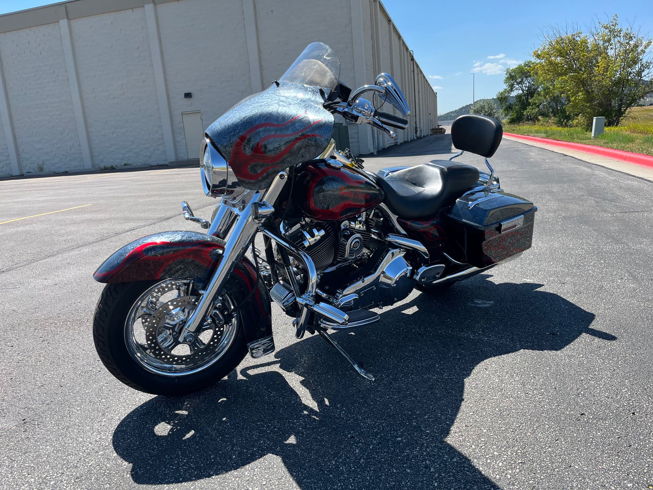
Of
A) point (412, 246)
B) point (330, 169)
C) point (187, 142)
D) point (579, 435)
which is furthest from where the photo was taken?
point (187, 142)

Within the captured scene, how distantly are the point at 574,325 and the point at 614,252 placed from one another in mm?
1982

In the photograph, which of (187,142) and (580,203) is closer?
(580,203)

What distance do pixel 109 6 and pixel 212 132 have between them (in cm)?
2654

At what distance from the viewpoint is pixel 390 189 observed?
3.13 m

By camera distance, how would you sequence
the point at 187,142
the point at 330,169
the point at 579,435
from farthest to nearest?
the point at 187,142
the point at 330,169
the point at 579,435

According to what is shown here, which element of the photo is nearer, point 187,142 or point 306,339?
point 306,339

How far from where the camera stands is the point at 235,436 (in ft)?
7.70

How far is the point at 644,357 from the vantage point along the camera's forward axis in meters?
2.87

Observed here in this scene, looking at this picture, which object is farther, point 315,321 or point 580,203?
point 580,203

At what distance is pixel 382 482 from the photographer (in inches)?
78.7

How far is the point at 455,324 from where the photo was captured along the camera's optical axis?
3.51 m

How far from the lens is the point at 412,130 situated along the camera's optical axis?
136ft

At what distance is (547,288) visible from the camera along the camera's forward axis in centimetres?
409

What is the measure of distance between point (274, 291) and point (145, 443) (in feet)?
3.38

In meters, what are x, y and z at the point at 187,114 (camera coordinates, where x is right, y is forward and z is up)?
(-7.21, 24.44, 6.77)

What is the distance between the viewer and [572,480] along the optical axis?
76.7 inches

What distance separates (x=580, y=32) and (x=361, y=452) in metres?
31.6

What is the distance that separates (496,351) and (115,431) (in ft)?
7.59

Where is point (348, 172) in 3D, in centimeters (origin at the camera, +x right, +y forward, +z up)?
(13, 277, 43)

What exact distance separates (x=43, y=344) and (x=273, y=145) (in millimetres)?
2462

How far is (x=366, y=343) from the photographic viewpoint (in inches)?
129

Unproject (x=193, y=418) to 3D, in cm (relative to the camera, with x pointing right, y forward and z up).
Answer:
(-71, 252, -93)
